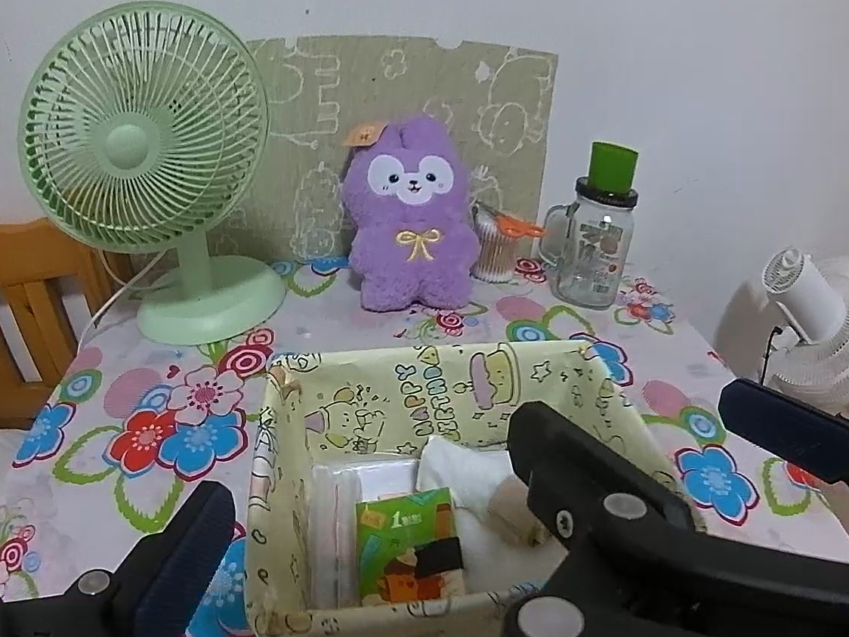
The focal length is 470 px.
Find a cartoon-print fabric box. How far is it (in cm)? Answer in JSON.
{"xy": [380, 401], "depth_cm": 27.7}
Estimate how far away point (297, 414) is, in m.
0.267
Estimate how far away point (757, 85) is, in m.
0.485
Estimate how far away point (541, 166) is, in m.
0.562
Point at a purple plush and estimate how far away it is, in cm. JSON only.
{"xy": [405, 190], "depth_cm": 46.2}
